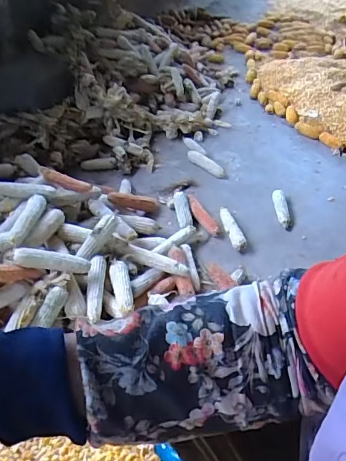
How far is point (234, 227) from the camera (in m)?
1.29
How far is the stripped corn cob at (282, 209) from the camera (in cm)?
143.2
